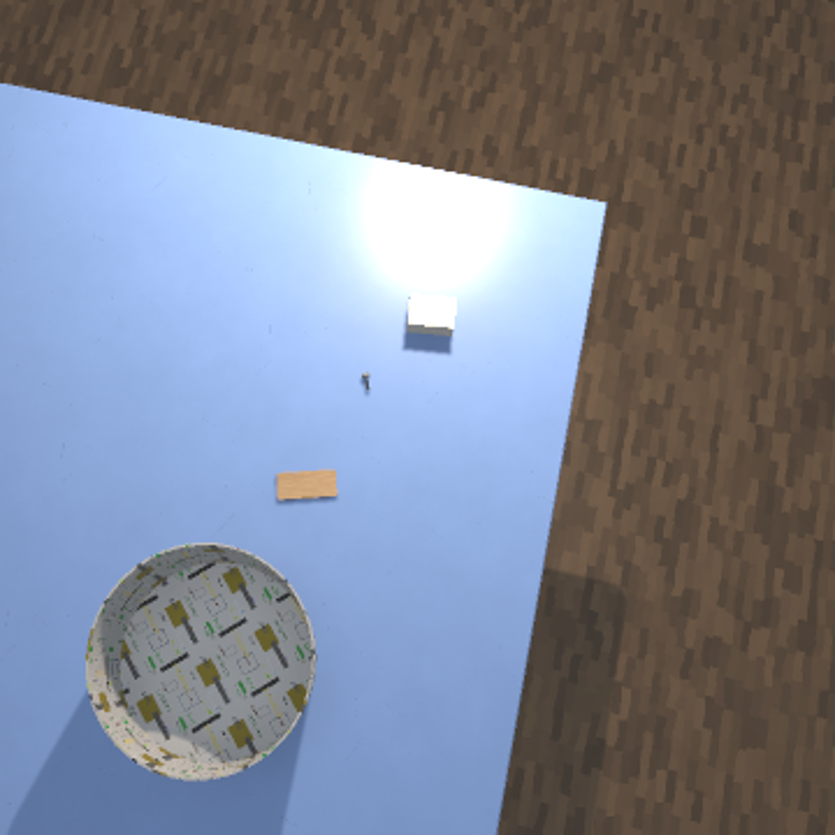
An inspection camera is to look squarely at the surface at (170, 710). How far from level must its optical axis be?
90°
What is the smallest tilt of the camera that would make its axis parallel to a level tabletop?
73°
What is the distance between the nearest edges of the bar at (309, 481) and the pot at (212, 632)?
0.082 meters
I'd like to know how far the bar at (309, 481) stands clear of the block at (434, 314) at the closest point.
0.196 meters
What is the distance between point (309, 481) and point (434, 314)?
0.254 meters
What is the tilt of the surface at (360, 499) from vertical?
90°
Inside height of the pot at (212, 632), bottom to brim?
0.116 meters
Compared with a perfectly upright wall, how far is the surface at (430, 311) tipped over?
89°
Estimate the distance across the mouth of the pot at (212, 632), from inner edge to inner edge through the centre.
0.225 meters
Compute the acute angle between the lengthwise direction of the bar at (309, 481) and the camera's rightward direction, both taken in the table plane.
5°
